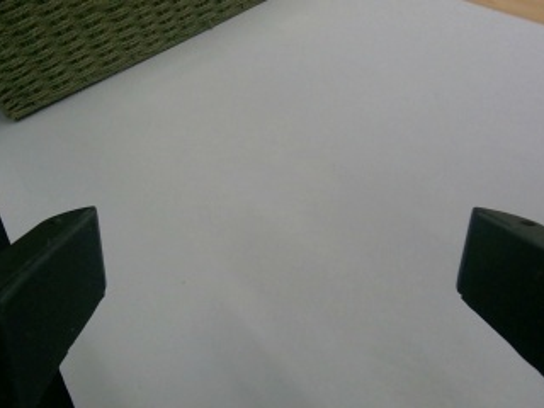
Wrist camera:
Query: Camera-to-pixel (56, 255) range? Roughly is fine.
Result: Somewhere near 69 millimeters.
Query: At what distance from the camera does pixel (111, 281) appear? Roughly is fine.
Result: It's 245 millimeters away.
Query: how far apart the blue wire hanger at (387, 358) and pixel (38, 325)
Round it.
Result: There isn't a blue wire hanger in this view.
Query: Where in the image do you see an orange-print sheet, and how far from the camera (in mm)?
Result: I don't see an orange-print sheet.
